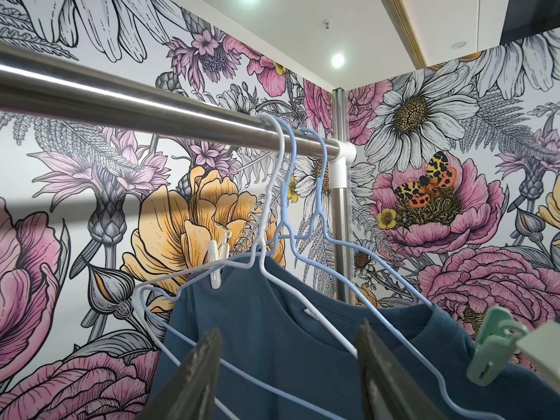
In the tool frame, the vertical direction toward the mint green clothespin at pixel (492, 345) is down.
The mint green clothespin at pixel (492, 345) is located 0.145 metres from the end effector's fingertips.
